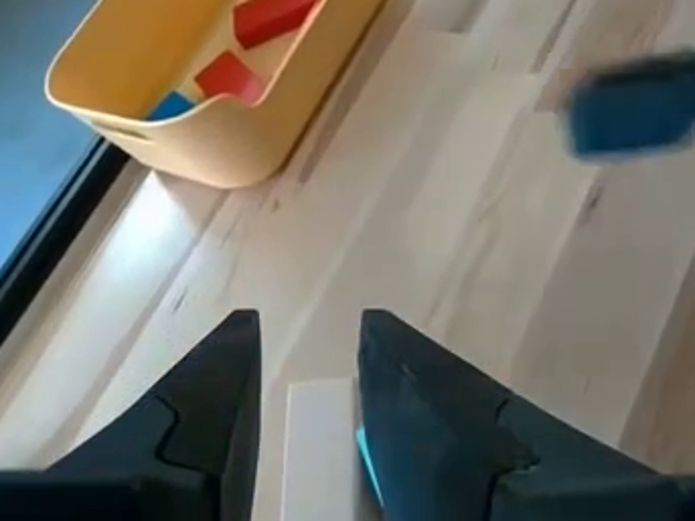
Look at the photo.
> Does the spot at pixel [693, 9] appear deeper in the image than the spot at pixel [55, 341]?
no
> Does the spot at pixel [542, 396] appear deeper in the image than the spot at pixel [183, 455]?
yes
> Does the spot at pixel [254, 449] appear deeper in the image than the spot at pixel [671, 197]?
no
